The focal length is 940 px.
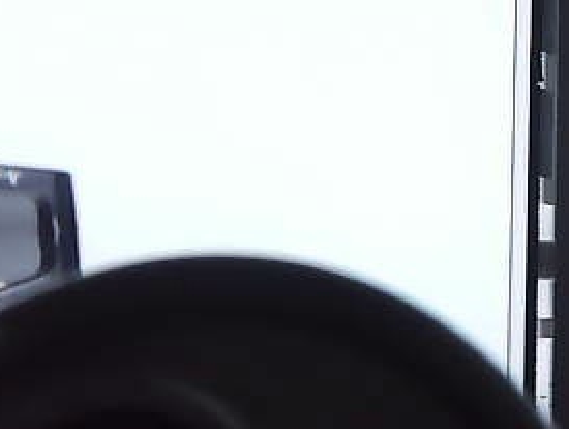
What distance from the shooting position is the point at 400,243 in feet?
1.203

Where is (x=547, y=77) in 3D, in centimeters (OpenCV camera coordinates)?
(13.4, -7.0, 46.9)

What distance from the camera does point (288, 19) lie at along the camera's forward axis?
12.39 inches

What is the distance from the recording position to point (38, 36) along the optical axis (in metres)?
0.241

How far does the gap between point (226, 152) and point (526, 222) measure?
0.210 metres

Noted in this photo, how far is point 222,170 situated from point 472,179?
0.157 meters

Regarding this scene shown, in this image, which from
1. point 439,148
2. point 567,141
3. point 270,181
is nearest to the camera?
point 270,181

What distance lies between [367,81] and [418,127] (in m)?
0.040

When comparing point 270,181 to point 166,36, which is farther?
point 270,181

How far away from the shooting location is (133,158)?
265mm

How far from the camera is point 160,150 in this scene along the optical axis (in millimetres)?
272

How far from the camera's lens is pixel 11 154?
236 millimetres

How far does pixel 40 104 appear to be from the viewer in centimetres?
24.2

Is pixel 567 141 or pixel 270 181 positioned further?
pixel 567 141

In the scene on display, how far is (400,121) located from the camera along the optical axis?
0.367 metres

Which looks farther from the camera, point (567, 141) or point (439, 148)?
point (567, 141)

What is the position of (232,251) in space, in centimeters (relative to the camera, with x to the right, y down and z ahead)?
(-1.6, 1.1, 29.5)

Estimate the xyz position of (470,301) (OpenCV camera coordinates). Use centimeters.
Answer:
(8.1, 3.8, 40.9)

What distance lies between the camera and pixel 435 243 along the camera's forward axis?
0.387 meters

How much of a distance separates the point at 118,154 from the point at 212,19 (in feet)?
0.180

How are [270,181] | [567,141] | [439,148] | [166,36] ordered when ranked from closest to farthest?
[166,36] < [270,181] < [439,148] < [567,141]

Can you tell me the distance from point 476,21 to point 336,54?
110 mm

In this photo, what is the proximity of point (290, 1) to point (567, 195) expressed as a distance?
0.235 metres
